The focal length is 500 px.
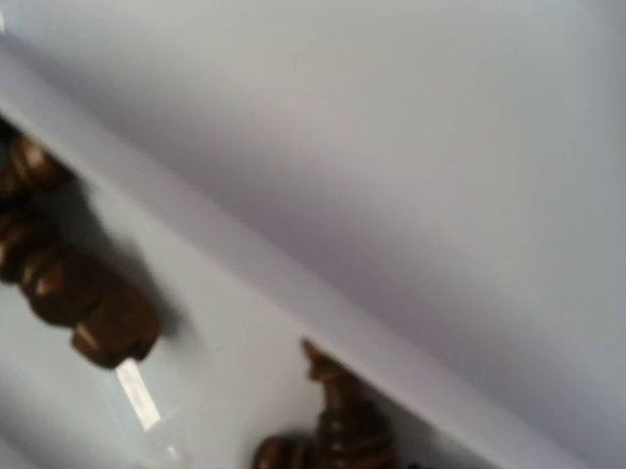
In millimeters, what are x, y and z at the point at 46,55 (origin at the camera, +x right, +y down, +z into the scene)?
(-57, -39, 98)

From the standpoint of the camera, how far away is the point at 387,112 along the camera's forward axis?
92mm

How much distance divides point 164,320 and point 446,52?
76 mm

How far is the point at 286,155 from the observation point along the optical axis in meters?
0.094

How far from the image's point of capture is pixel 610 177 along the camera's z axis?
88 mm

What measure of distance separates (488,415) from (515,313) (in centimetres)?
2.1

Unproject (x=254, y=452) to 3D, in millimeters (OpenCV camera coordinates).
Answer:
(-11, 45, 97)

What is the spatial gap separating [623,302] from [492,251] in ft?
0.099

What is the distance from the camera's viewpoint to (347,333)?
3.48 inches

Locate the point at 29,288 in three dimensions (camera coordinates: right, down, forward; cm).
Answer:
(-5.3, 1.0, 8.7)

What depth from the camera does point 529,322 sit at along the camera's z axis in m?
0.092

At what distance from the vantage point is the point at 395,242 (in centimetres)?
9.4

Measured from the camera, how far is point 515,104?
0.293 ft

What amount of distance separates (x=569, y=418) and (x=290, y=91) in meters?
0.087

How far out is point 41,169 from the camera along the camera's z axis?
0.086 metres

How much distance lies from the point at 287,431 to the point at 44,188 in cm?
6.8

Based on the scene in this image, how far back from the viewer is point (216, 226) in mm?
95

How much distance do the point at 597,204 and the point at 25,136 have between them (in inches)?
4.35
